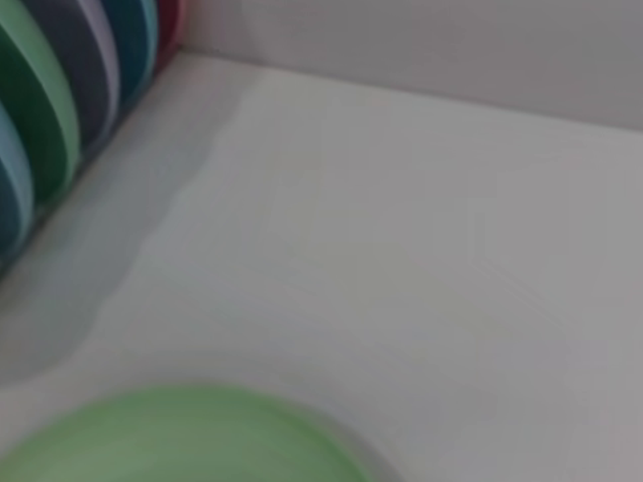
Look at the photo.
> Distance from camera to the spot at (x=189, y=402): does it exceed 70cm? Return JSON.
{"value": false}
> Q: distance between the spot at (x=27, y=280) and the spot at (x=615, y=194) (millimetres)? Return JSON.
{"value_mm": 308}
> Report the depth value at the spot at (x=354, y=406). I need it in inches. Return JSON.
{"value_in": 14.4}
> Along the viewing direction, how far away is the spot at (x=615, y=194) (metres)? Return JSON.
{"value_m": 0.408}
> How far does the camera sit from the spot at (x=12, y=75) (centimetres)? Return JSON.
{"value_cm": 34.3}
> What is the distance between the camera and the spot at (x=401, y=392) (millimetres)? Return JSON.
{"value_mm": 368}
